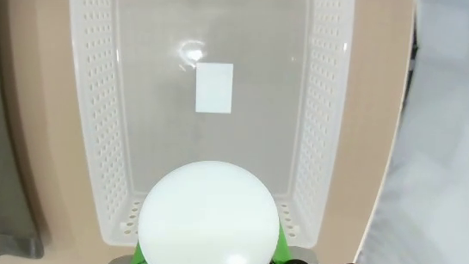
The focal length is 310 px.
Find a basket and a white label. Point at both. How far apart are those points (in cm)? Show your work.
Basket: at (100, 119), depth ≈ 26.1 cm
White label: at (215, 88), depth ≈ 30.0 cm
Offset in the image plane ≈ 10.7 cm
Depth offset = 30.0 - 26.1 = 3.9 cm
Distance = sqrt(offset in the image plane^2 + depth offset^2) = sqrt(10.7^2 + 3.9^2) = 11.4 cm
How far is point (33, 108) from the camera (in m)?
0.312
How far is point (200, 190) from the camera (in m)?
0.121
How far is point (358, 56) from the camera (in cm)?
28.1
